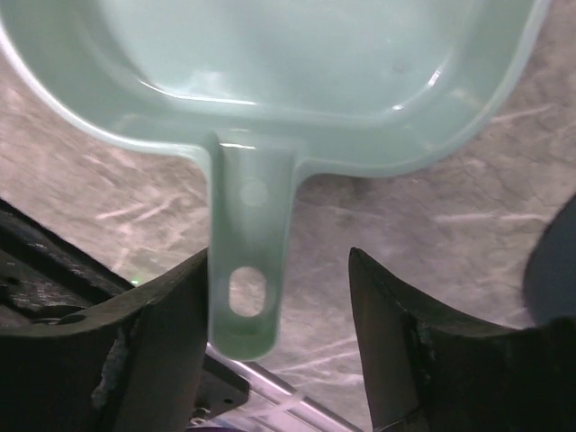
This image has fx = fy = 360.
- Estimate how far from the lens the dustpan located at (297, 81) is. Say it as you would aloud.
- twelve centimetres
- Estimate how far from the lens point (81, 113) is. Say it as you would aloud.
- ten centimetres
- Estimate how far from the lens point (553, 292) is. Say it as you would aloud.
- fifteen centimetres
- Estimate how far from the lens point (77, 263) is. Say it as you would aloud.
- seventeen centimetres
